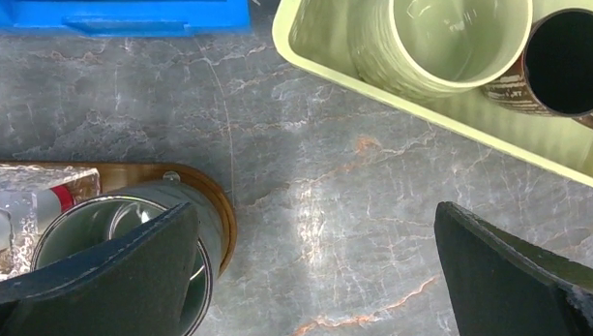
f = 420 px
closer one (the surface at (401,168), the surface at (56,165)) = surface at (56,165)
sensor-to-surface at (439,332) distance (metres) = 0.359
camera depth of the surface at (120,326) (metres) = 0.094
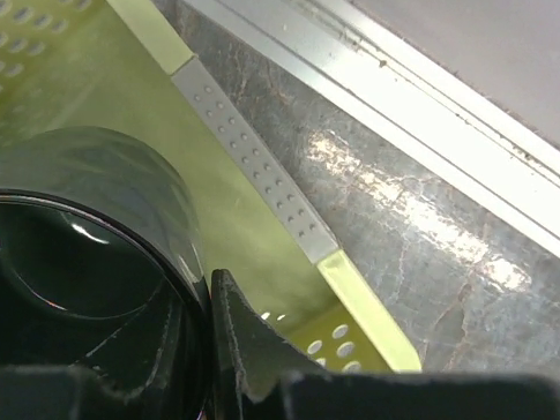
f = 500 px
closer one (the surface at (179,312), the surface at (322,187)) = surface at (179,312)
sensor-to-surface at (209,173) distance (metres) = 0.247
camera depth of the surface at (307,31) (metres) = 0.238
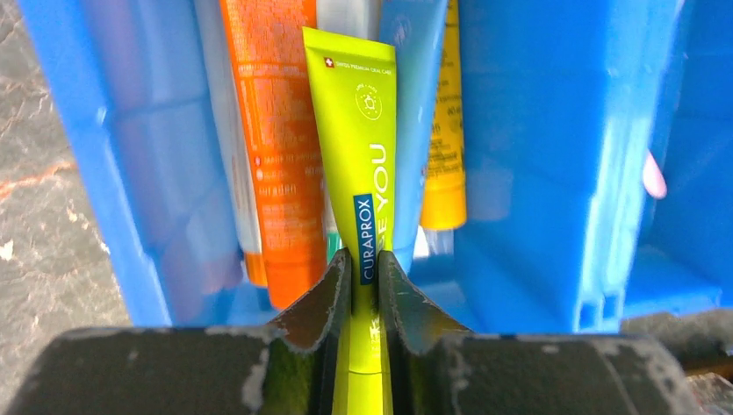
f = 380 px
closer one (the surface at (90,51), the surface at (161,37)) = surface at (90,51)
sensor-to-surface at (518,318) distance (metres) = 0.173
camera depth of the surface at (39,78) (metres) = 0.177
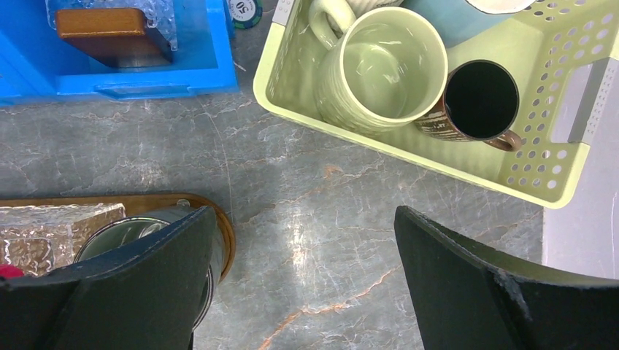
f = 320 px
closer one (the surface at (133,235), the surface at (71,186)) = surface at (133,235)
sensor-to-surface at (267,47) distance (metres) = 0.238
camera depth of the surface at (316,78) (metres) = 0.311
